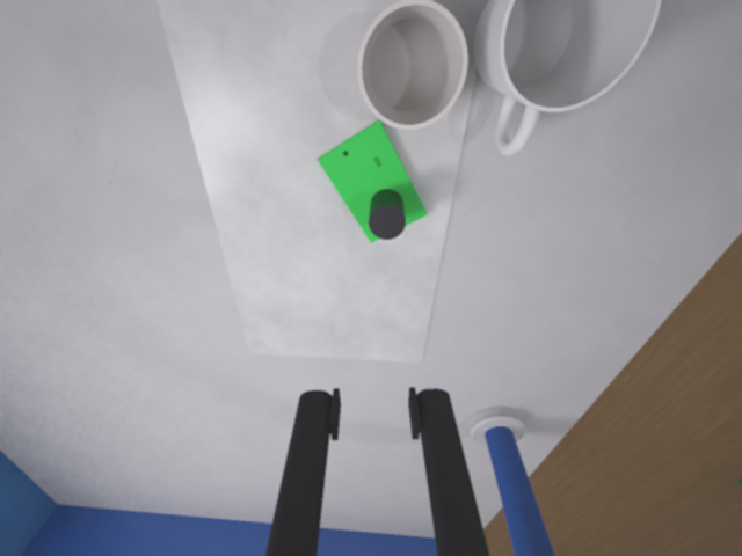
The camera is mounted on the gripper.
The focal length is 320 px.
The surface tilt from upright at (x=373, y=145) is 90 degrees.
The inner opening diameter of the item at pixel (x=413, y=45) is 66 millimetres.
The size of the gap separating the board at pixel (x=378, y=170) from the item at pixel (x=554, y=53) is 81 millimetres.
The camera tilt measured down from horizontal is 55 degrees.
